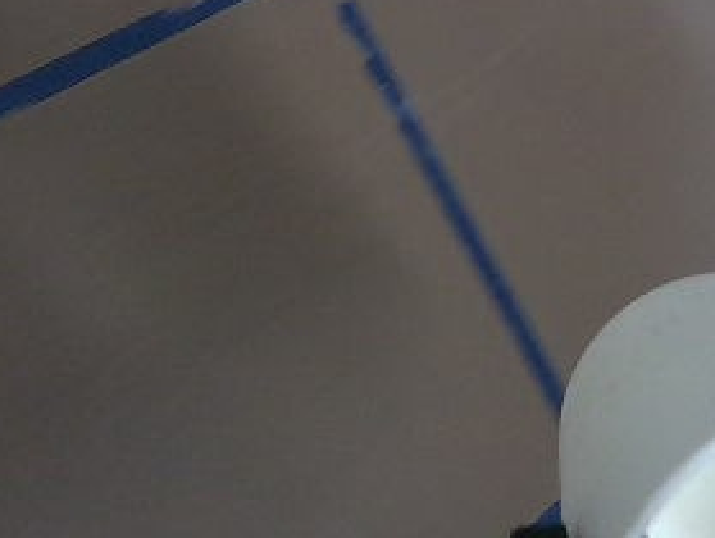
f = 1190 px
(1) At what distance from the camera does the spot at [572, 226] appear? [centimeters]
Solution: 50.3 cm
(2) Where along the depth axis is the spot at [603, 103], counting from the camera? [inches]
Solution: 20.3 in
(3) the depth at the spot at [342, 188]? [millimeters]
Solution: 455 mm
